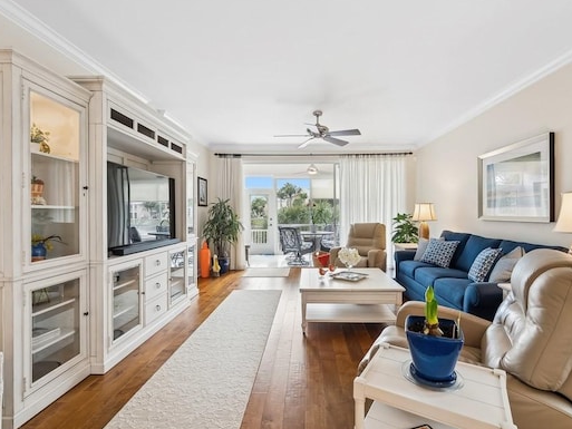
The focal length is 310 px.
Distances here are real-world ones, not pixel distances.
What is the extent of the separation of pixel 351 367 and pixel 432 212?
3.37 m

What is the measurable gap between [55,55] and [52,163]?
39.2 inches

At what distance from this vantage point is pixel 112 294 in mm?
2618

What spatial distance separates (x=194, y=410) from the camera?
197 centimetres

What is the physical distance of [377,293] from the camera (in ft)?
9.73

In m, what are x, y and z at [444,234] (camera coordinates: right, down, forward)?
(2.27, 0.29, 4.31)

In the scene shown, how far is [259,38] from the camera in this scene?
8.06 ft

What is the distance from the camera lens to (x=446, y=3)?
1.97 metres

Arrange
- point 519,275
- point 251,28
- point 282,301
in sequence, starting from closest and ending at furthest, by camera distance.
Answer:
point 519,275 < point 251,28 < point 282,301

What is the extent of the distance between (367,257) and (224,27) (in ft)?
11.9

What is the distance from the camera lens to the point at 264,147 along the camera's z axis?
636 centimetres

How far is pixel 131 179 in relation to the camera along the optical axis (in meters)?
3.06

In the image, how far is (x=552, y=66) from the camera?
2666mm

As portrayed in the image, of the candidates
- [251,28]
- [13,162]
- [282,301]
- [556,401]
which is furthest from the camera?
[282,301]

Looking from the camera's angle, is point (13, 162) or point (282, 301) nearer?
point (13, 162)

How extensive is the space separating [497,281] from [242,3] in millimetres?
2921

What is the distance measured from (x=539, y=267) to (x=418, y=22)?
186cm

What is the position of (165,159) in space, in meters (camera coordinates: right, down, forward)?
(-1.52, -0.70, 4.09)

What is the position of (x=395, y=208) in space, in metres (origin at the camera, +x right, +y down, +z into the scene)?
(2.23, -0.11, 6.18)

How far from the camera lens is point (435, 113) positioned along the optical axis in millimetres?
4242

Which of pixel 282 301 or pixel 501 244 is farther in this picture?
pixel 282 301

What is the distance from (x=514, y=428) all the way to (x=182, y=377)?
2.13m

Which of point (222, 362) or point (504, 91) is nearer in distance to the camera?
point (222, 362)
